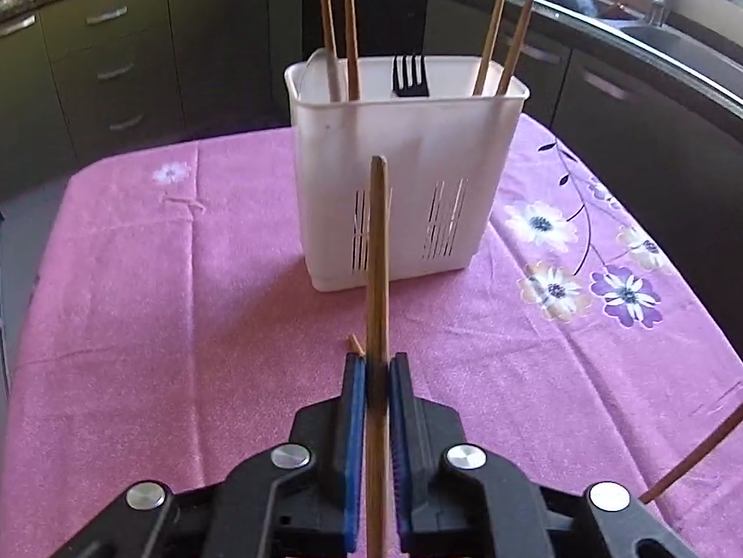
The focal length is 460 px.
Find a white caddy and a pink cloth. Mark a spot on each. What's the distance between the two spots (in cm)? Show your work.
White caddy: pixel (407, 185), depth ≈ 28.5 cm
Pink cloth: pixel (199, 304), depth ≈ 32.8 cm
Offset across the image ≈ 17.2 cm
Depth offset = 32.8 - 28.5 = 4.3 cm
Distance = √(offset across the image² + depth offset²) = √(17.2² + 4.3²) = 17.7 cm
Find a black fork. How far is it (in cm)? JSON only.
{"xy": [410, 76], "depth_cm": 29.3}
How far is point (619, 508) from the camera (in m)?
0.060
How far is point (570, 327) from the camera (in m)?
0.333
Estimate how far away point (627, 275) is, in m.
0.378
